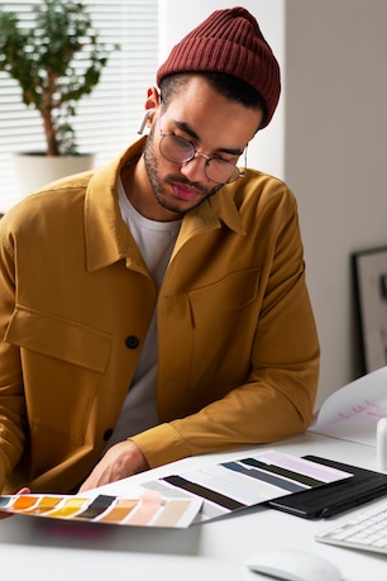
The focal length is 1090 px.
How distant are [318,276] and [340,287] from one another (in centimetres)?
14

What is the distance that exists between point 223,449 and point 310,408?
0.24 m

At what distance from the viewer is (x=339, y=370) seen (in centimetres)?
353

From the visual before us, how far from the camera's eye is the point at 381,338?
3.58 meters

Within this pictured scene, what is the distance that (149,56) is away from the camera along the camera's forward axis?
375cm

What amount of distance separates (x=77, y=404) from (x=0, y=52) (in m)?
1.33

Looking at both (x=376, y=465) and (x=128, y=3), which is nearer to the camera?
(x=376, y=465)

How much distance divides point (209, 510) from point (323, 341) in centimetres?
197

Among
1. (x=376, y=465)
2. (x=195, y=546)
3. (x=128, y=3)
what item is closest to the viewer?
(x=195, y=546)

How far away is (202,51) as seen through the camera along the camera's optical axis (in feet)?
6.06

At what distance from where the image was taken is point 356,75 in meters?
3.36

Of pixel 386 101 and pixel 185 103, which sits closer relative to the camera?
pixel 185 103

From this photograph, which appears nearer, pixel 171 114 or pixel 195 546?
pixel 195 546

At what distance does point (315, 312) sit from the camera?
3.36 m

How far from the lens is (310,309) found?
6.69ft

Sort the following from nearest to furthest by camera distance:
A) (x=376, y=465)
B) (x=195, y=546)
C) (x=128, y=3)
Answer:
(x=195, y=546) < (x=376, y=465) < (x=128, y=3)

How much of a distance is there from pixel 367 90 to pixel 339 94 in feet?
0.48

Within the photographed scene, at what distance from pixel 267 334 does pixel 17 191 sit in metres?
1.63

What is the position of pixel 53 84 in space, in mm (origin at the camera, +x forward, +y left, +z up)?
(3069, 394, 581)

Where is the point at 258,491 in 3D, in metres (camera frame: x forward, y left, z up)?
(1.57, -0.09, -0.29)

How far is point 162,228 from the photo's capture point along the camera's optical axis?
2.01 m

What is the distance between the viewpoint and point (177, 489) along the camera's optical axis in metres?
1.57

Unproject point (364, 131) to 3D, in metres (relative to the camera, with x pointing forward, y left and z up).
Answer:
(3.43, -0.54, 0.50)
